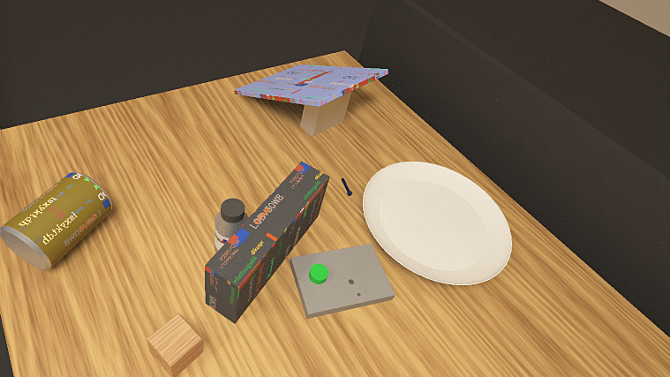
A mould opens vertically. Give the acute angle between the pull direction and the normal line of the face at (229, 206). 0°.
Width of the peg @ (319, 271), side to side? 2.5 centimetres.
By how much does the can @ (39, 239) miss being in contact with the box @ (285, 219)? 17.5 centimetres.
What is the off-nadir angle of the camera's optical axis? 43°.
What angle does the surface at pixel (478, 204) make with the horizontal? 20°.
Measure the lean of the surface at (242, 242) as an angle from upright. 90°.
